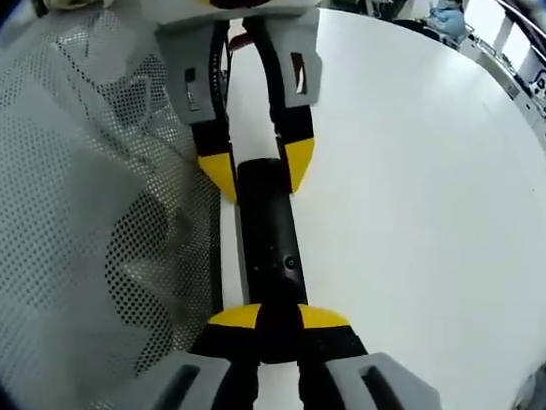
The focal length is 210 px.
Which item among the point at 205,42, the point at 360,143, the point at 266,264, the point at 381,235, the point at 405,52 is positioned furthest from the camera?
the point at 405,52

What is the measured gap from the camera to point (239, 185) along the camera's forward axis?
0.16 metres

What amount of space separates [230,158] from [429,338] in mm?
218

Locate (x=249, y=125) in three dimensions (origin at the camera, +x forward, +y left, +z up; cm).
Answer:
(20.3, 2.4, 8.1)

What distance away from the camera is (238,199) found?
15.8 centimetres

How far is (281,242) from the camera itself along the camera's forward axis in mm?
140

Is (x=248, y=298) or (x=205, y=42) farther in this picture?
(x=248, y=298)

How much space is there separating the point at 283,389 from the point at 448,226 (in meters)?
0.21

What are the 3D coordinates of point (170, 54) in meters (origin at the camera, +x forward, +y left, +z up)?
(0.082, 0.056, 0.081)

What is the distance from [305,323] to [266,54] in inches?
5.53

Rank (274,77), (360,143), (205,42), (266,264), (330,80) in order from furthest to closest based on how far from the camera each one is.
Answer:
(330,80) > (360,143) > (266,264) > (274,77) > (205,42)

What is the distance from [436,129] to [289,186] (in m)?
0.23

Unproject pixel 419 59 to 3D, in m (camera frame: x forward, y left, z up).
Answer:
(0.310, -0.336, 0.344)

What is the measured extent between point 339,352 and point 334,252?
97 mm

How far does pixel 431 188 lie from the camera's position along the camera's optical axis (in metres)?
0.17

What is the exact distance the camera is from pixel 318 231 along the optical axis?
15.9cm

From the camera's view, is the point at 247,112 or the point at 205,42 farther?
the point at 247,112

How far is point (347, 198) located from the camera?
17.0 centimetres

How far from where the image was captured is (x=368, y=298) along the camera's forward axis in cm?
13.6

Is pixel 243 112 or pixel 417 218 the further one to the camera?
pixel 243 112

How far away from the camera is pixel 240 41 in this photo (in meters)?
0.12

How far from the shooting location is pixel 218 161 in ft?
0.42

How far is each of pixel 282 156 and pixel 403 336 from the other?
0.17 metres
